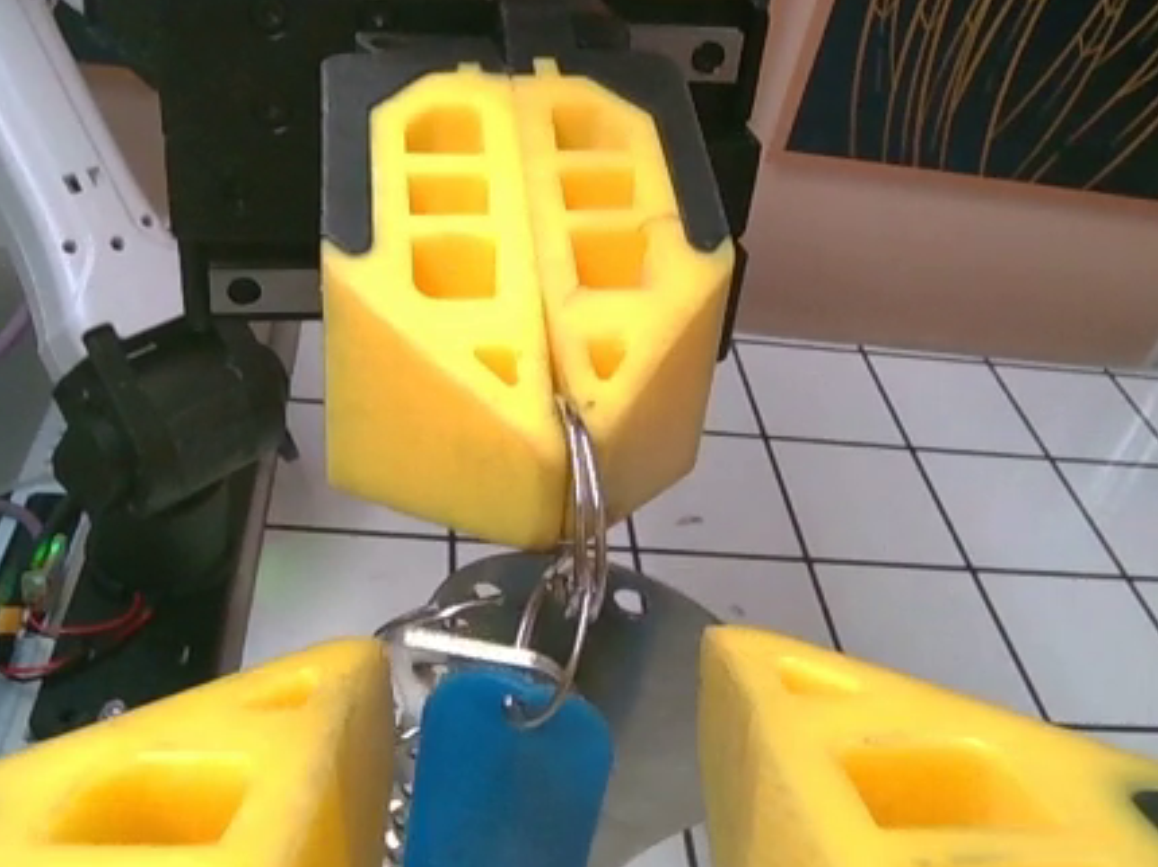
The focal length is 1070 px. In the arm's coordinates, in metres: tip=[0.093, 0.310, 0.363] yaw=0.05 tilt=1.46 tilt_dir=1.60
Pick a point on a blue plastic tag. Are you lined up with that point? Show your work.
Blue plastic tag: at (507, 795)
Where the gripper would land if lowered vertically: (496, 849)
Error right in the picture ≈ 0.001 m
Error up in the picture ≈ 0.004 m
Picture right, in the arm's axes = (cos(yaw), sin(yaw)) = (cos(0.05), sin(0.05)) = (0.999, 0.050)
Picture up, in the arm's axes = (-sin(yaw), cos(yaw)) = (-0.050, 0.999)
Move = error right · picture right + error up · picture up = 0.001 · (0.999, 0.050) + 0.004 · (-0.050, 0.999) = (0.001, 0.004) m
Target = tip + move = (0.093, 0.310) + (0.001, 0.004) = (0.094, 0.314) m
Distance to move = √(0.001² + 0.004²) = 0.004 m
Lined up (within 0.02 m)? 0.004 < 0.02, so yes
